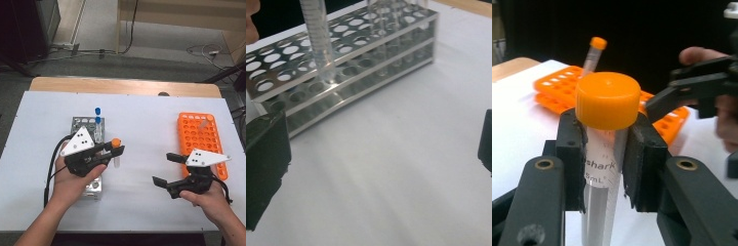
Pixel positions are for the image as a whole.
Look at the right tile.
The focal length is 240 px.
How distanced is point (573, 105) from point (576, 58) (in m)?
1.016

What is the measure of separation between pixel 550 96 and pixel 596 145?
311 mm

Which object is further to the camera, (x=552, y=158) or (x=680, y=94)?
(x=680, y=94)

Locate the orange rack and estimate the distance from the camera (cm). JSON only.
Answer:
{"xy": [563, 86], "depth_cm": 39.9}

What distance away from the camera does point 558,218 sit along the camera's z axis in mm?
53

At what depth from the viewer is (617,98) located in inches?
3.34

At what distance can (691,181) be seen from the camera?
0.231 feet

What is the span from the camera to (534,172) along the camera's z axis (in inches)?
2.69

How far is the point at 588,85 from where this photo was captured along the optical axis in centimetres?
9.0

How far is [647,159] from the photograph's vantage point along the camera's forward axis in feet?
0.274

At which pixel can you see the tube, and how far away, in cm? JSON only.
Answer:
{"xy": [601, 185], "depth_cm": 10.2}

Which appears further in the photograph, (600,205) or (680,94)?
(680,94)

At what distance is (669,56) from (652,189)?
3.453 feet

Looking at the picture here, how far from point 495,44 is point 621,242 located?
178.2cm

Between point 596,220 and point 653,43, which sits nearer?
point 596,220

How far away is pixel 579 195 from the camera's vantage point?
86 millimetres

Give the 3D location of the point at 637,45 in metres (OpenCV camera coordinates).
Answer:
(0.095, -0.356, 1.121)

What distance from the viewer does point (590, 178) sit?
10.0 centimetres

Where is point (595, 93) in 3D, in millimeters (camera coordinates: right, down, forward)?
(-7, -11, 86)
